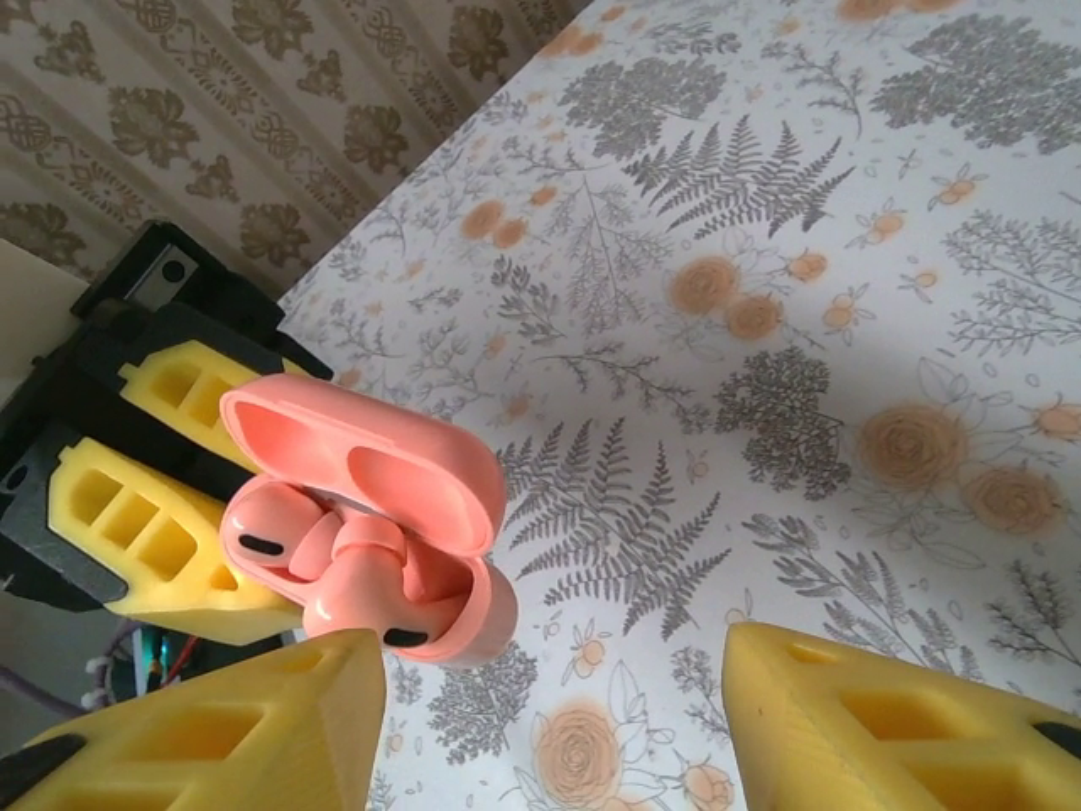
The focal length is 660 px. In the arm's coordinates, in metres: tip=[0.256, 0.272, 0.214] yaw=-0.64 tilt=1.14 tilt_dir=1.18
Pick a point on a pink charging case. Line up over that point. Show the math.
Pink charging case: pixel (377, 499)
Going straight down, the gripper lands at: (810, 791)
Offset right in the image ≈ -0.032 m
Offset up in the image ≈ 0.032 m
Image right, in the arm's axes = (cos(yaw), sin(yaw)) = (cos(-0.64), sin(-0.64)) = (0.802, -0.597)
Image up, in the arm's axes = (-sin(yaw), cos(yaw)) = (0.597, 0.802)
Move = offset right * image right + offset up * image up = -0.032 * (0.802, -0.597) + 0.032 * (0.597, 0.802) = (-0.007, 0.045) m
Target = tip + move = (0.256, 0.272) + (-0.007, 0.045) = (0.249, 0.317) m
Length of the move = sqrt((-0.007)^2 + 0.045^2) = 0.046 m
Lined up already (within 0.02 m)? 0.046 >= 0.02, so no
